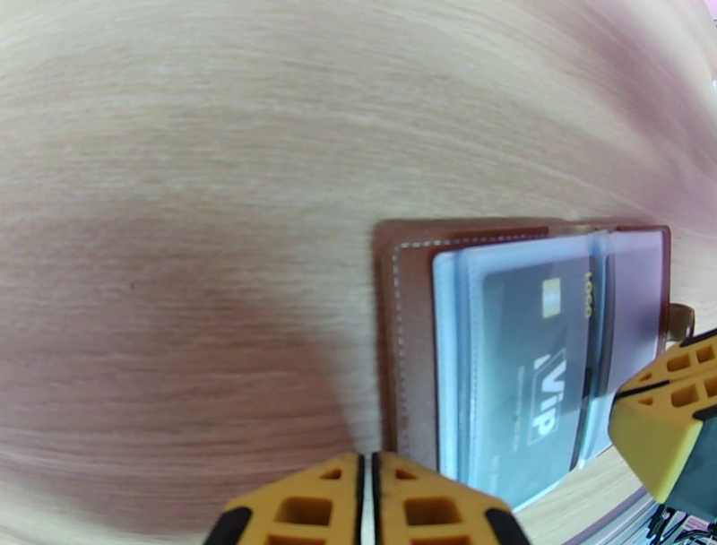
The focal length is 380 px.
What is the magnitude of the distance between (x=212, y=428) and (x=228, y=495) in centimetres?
2.2

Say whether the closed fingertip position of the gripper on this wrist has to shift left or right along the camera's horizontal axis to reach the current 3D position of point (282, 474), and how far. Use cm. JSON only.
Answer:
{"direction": "left", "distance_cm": 2.5}

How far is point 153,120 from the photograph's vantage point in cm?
7.2

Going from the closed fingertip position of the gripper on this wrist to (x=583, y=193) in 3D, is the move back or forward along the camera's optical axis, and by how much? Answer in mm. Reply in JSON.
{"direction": "forward", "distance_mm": 30}

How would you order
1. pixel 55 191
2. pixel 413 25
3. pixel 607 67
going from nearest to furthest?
pixel 55 191, pixel 413 25, pixel 607 67

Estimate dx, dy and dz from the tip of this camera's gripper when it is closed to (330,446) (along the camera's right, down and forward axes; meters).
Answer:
(-0.011, -0.003, 0.005)

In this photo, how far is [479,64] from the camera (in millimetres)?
99

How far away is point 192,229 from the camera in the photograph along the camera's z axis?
79 millimetres

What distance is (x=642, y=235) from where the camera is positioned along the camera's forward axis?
0.12 metres

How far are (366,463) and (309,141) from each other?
8.8 centimetres

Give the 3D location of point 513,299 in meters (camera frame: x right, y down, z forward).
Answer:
(0.040, 0.005, 0.095)

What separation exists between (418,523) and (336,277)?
0.205 feet

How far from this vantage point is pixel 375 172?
9.2cm

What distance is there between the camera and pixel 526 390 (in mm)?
101

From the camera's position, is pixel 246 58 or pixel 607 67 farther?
pixel 607 67

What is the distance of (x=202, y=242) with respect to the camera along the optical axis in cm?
8.0

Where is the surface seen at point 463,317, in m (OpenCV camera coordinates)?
(0.025, 0.009, 0.092)

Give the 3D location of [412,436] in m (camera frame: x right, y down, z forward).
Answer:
(0.014, 0.043, 0.097)

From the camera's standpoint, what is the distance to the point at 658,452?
76 mm

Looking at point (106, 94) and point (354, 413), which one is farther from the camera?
point (354, 413)

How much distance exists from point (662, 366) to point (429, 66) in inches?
4.98

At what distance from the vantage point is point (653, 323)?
0.13 metres

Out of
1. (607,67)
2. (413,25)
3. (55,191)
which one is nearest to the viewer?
(55,191)

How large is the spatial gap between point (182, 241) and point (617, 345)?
0.15 m

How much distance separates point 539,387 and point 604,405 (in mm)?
48

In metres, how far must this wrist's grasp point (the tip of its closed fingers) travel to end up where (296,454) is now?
0.02
